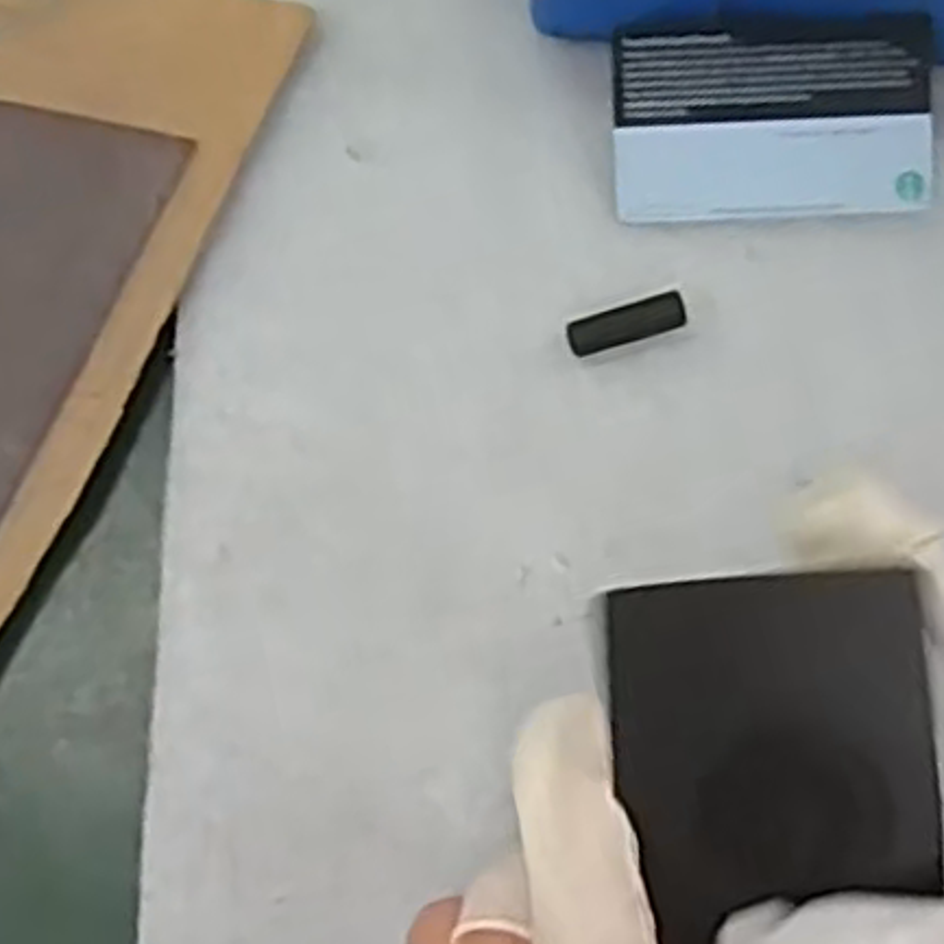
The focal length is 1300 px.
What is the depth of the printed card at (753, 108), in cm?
35.2
